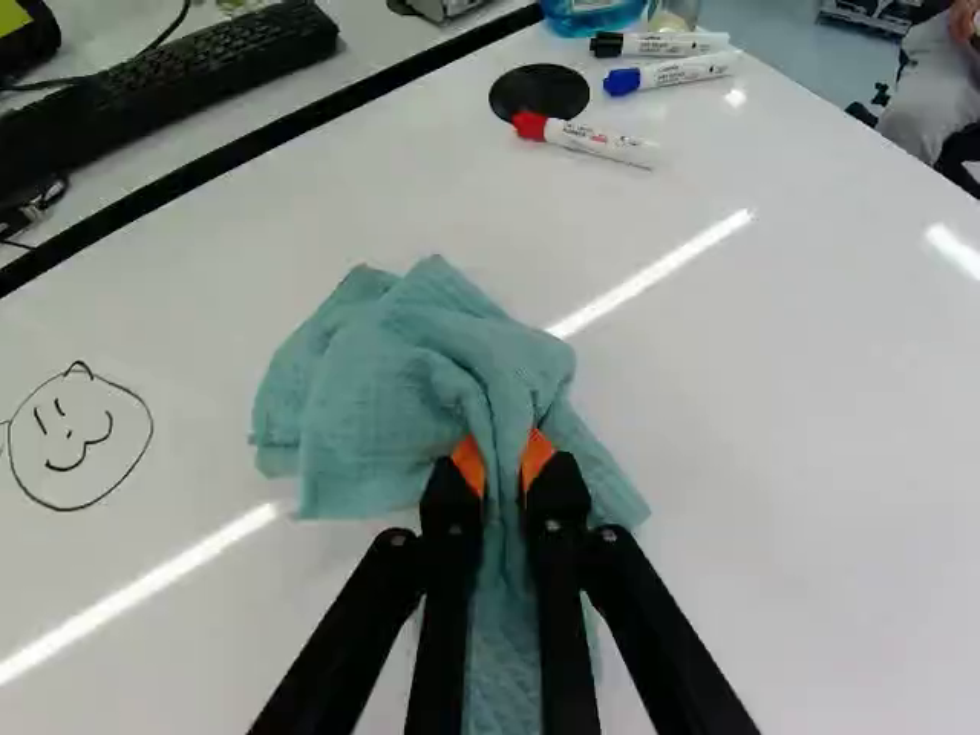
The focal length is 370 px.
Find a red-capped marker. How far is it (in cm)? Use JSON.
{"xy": [576, 137], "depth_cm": 28.5}
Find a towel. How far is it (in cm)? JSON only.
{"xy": [409, 363], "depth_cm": 18.4}
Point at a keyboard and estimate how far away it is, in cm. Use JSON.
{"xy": [247, 60], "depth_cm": 33.2}
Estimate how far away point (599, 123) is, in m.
0.31
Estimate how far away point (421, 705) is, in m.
0.08
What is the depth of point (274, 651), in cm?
18.0
